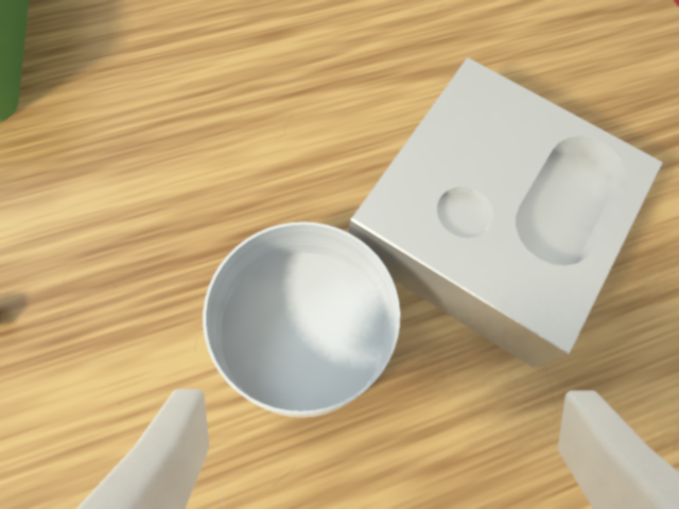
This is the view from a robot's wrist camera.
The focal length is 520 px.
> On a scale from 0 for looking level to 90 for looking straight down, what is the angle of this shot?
69 deg.
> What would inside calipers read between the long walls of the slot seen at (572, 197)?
4 cm.
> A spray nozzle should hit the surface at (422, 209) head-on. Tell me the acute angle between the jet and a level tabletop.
90 deg.
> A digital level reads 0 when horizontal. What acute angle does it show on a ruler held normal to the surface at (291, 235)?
1 deg.
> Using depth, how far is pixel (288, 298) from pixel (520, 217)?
12 cm.
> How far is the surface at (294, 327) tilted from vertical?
90 deg.
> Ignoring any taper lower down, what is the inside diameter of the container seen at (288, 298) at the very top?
8 cm.
